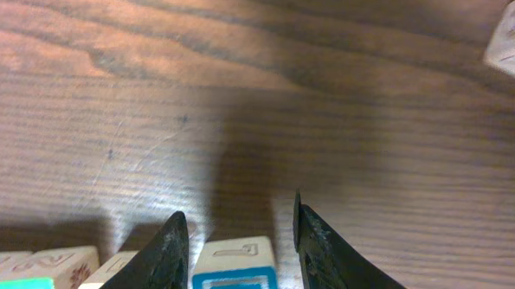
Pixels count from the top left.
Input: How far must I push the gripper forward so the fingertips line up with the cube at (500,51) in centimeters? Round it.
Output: about 5 cm
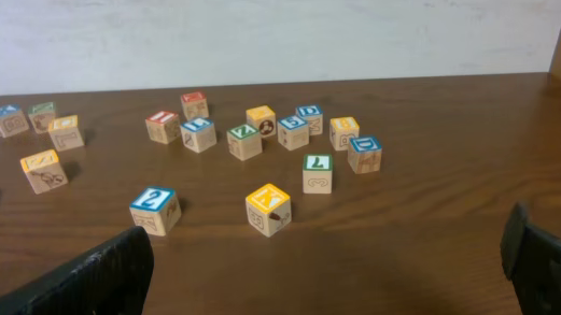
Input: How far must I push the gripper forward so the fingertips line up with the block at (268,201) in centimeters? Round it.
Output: about 19 cm
